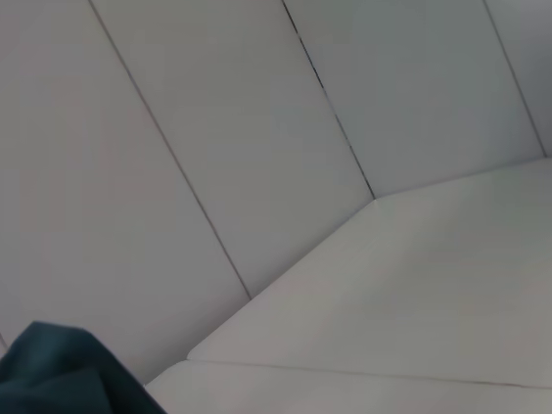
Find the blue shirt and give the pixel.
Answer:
(65, 392)

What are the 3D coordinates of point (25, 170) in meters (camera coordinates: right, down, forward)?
(-0.380, -0.055, 0.909)

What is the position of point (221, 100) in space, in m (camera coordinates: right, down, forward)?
(-0.101, -0.199, 1.112)

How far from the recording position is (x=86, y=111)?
3.170ft

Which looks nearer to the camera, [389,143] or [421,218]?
[421,218]

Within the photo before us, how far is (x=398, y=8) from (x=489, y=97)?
0.22 metres

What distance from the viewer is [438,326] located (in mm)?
655

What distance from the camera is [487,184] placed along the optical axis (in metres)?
1.03

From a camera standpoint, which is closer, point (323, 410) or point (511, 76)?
point (323, 410)

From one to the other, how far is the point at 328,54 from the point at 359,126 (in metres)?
0.16

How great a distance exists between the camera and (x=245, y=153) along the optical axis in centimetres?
113.2

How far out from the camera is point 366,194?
4.299 feet

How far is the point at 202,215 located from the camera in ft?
3.51

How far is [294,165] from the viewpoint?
1.20 meters

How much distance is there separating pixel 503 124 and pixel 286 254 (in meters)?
0.46

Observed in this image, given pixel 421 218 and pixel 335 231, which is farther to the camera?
pixel 335 231

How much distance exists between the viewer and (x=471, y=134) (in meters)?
1.08

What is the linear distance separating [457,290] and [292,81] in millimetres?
641
